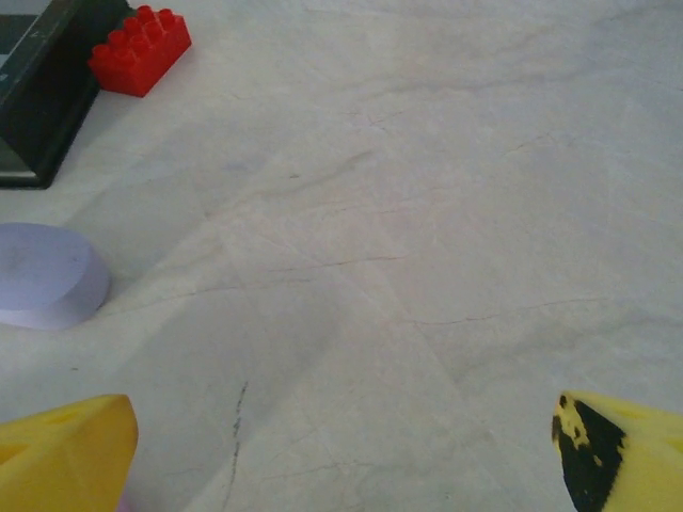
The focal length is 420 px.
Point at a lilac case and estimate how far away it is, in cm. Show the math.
Location: (43, 280)
Opposite edges: (55, 227), (55, 329)
Span in pixels = 329 - 227 = 102 px
Actual span ~ 4.2 cm
Depth = focal length * actual span / span in pixels = 420 * 4.2 / 102 = 17.3 cm
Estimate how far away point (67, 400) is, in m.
0.163
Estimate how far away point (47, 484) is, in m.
0.067
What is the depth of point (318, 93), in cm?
26.0
